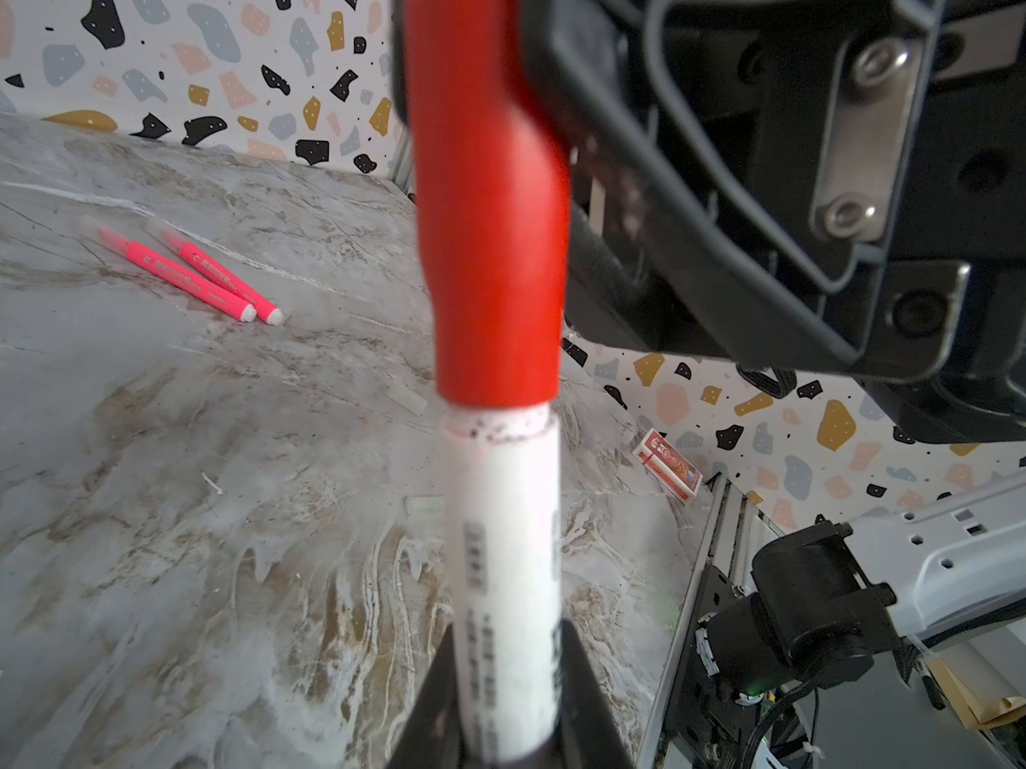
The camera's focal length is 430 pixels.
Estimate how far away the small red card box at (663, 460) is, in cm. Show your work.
Real span ≈ 9.4 cm
Edge pixels: (640, 438), (696, 493)
Span in the image = √((696 - 640)² + (493 - 438)²) = 78 px
Distance from the camera = focal length · real span / span in the image = 430 · 9.4 / 78 = 51.8 cm
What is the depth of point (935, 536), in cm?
28.7
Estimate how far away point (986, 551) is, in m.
0.272
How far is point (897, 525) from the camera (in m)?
0.303
